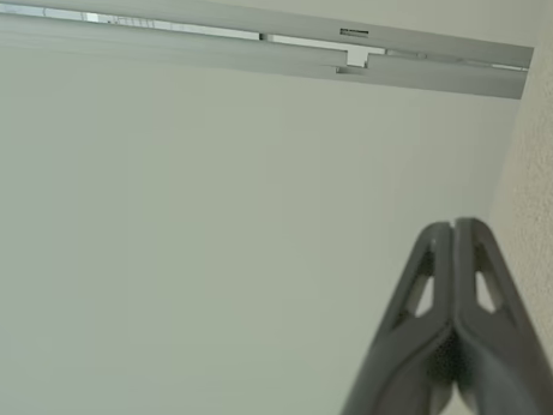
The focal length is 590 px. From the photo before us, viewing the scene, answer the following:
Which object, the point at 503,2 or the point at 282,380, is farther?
the point at 282,380

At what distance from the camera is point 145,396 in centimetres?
106.5

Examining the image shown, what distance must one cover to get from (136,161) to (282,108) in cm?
19.8

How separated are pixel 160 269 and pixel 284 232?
0.184 meters

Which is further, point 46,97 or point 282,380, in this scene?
point 282,380

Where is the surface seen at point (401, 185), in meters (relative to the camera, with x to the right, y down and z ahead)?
(0.176, -0.030, 0.829)

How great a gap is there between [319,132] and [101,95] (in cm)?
26.0

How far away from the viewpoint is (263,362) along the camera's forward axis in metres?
1.026

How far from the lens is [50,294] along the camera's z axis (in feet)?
3.106

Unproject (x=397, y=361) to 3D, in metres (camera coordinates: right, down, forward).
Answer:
(0.015, 0.019, 0.072)

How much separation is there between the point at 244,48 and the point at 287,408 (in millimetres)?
655

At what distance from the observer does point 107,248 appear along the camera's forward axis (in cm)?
90.2

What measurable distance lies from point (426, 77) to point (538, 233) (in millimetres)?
447

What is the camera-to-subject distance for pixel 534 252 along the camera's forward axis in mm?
331

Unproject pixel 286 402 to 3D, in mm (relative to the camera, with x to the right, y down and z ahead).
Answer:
(23, 342, 1081)

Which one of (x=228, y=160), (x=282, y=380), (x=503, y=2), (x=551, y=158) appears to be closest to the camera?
(x=551, y=158)

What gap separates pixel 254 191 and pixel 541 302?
0.565 meters

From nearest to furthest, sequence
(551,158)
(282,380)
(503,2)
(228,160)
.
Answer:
1. (551,158)
2. (503,2)
3. (228,160)
4. (282,380)

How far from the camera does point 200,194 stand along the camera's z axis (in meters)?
0.849

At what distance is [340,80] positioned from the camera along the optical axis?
2.454 feet

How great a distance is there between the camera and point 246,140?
80.2 centimetres

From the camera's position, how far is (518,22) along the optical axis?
0.696m

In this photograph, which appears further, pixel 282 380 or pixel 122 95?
pixel 282 380
